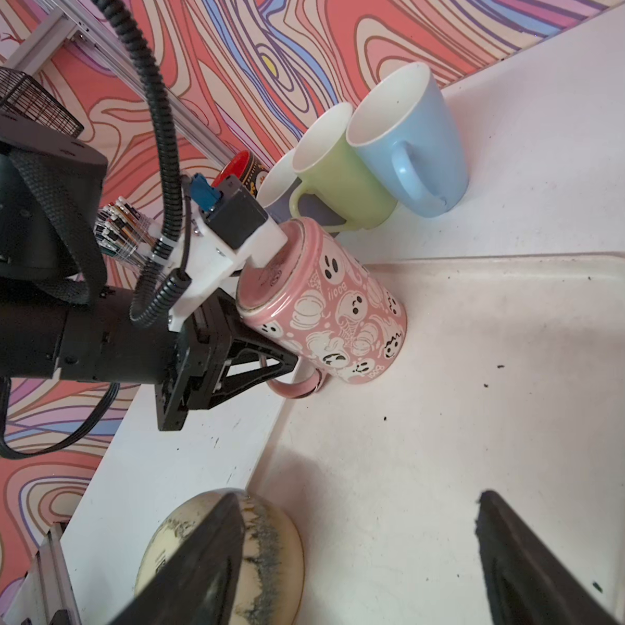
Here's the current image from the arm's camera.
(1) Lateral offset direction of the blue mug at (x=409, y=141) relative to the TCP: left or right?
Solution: Right.
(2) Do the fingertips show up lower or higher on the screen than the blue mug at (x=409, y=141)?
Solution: Lower.
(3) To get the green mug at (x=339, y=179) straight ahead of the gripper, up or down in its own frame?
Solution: Up.
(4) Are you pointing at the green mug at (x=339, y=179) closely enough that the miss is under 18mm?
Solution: No.
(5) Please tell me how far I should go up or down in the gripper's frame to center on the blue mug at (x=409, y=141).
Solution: Up by 7.6cm.
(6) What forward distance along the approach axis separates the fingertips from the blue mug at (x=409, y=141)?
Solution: 23.5cm.
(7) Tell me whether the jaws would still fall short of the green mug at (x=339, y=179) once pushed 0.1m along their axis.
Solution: Yes.
